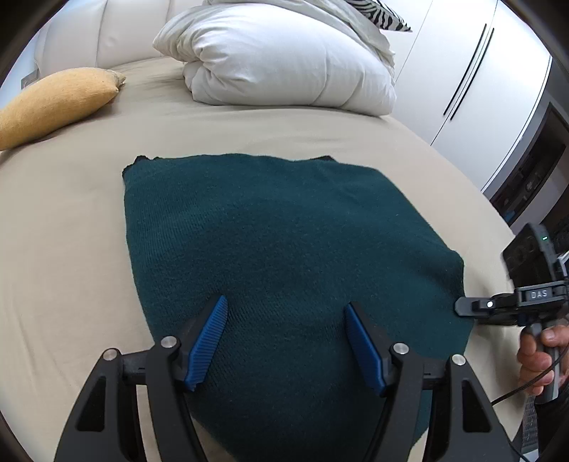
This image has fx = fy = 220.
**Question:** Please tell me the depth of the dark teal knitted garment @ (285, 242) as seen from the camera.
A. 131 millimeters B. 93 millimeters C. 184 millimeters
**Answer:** A. 131 millimeters

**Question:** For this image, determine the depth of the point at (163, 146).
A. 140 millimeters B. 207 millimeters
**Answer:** B. 207 millimeters

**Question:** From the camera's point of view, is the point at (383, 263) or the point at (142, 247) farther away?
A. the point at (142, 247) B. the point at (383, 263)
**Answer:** B. the point at (383, 263)

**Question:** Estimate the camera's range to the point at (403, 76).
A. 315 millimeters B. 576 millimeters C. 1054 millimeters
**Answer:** C. 1054 millimeters

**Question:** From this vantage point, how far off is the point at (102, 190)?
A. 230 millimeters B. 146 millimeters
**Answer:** B. 146 millimeters

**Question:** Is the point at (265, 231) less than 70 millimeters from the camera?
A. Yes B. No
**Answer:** B. No

